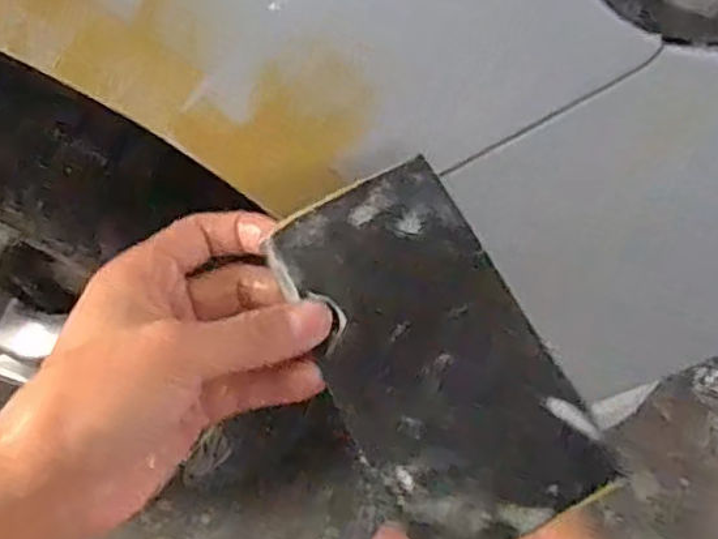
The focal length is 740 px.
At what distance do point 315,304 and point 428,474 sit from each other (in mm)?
71

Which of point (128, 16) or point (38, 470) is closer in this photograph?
point (38, 470)

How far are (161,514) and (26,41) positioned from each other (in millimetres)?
640

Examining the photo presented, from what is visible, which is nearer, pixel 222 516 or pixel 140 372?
pixel 140 372

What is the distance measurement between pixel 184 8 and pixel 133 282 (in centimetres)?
10.3

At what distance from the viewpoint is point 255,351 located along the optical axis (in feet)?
0.846

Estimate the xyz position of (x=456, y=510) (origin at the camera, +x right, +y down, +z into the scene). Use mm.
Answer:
(31, 79, 248)

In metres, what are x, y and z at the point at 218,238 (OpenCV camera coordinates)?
(-0.057, -0.013, 0.296)

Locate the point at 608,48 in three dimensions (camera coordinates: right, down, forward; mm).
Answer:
(122, -109, 371)

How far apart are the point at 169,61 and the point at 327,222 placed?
85 mm

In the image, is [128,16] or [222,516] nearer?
[128,16]

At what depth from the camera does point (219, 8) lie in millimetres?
268

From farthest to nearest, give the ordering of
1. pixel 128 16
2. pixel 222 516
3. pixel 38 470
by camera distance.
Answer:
1. pixel 222 516
2. pixel 128 16
3. pixel 38 470

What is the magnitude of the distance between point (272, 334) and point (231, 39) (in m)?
0.112

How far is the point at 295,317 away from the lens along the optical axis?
0.875ft

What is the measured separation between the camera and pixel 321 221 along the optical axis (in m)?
0.286

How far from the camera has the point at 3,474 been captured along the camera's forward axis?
8.61 inches

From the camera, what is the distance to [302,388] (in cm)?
27.3

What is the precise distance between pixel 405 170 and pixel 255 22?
0.081 m

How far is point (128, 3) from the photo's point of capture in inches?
10.14

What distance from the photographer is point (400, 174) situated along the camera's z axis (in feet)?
0.960

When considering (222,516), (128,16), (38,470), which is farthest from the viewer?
(222,516)

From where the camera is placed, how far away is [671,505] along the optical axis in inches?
36.04
